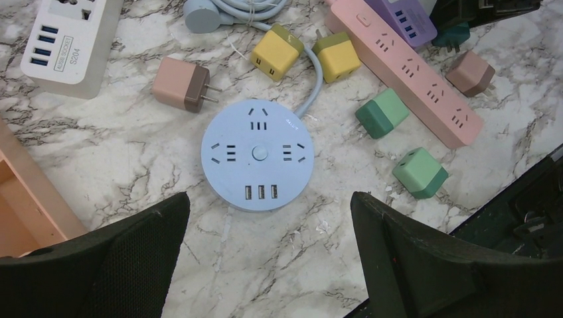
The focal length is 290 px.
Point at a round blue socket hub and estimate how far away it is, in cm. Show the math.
Pixel: (257, 144)
Endpoints: (201, 155), (313, 155)
Span in pixels = 313 - 201 = 112 px
Physical span ≈ 10.6 cm
Distance from the camera = focal length · physical span / span in pixels = 290 · 10.6 / 112 = 27.4 cm
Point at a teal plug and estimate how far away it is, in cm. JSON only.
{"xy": [450, 38], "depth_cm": 36.2}
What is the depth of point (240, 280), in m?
0.274
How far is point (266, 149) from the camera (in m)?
0.272
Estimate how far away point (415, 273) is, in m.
0.081
